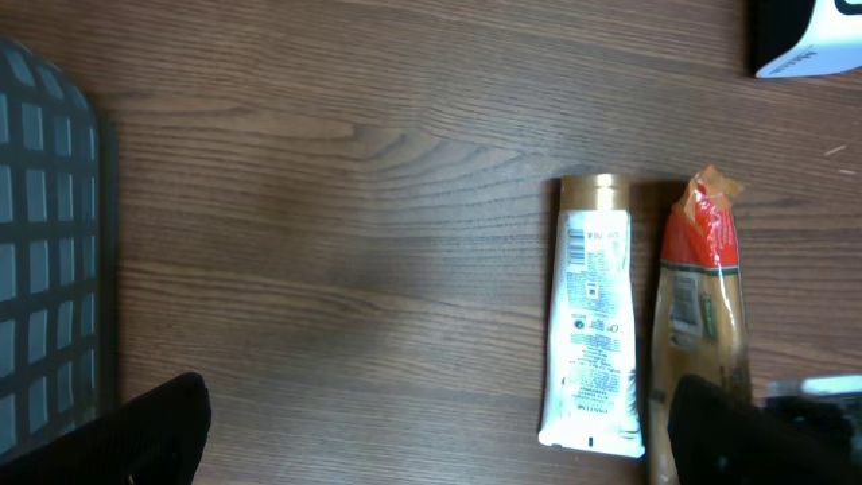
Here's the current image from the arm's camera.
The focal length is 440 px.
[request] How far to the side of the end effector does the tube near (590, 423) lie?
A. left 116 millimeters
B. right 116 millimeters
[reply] B.
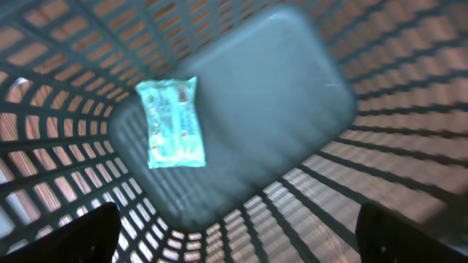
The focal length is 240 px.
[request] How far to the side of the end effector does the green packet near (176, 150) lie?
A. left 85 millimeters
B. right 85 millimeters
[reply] A.
